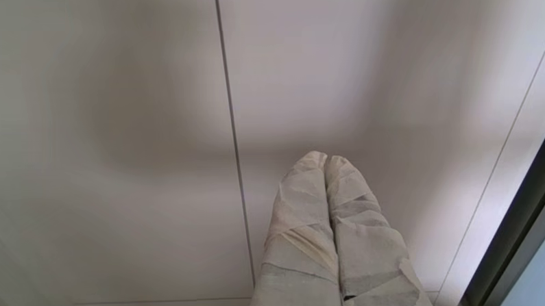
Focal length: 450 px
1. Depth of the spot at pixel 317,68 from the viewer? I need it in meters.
0.658 m
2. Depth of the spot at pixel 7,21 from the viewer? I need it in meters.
0.593 m
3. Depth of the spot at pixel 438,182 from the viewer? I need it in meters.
0.829 m
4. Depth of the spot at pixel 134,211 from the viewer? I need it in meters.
0.857 m
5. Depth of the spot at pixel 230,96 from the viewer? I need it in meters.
0.686 m
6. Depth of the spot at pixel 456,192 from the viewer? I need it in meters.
0.847 m
